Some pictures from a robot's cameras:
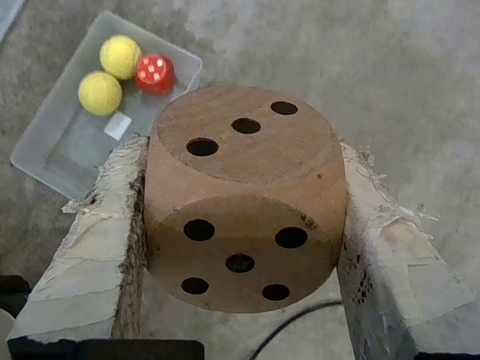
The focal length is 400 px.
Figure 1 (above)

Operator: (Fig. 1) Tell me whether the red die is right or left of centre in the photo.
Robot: left
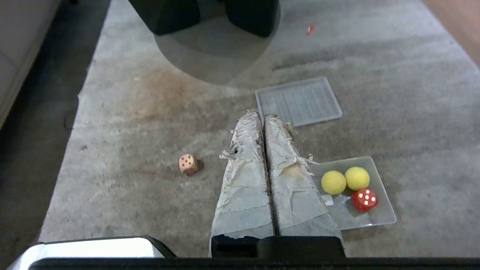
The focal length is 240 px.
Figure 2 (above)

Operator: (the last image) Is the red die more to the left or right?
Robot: right
